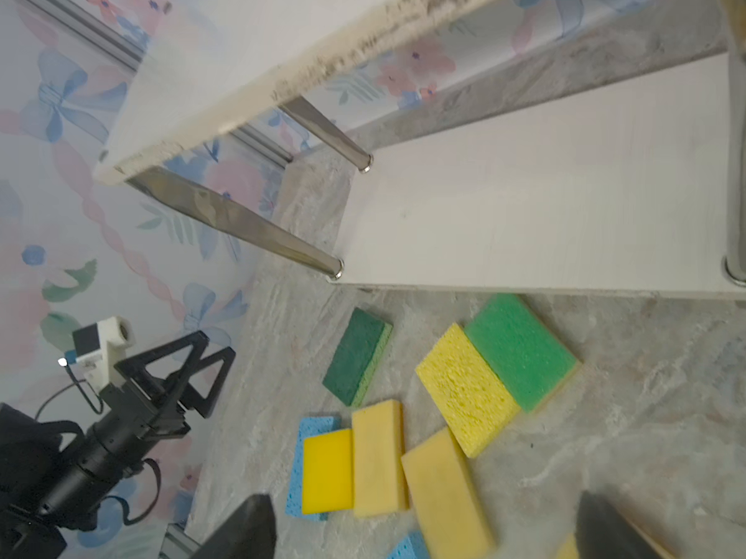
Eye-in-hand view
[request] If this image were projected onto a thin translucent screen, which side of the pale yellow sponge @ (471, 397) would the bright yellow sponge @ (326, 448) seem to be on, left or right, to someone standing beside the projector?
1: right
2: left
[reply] 2
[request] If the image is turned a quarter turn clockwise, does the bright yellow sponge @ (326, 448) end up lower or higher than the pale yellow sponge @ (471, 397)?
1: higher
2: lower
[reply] 1
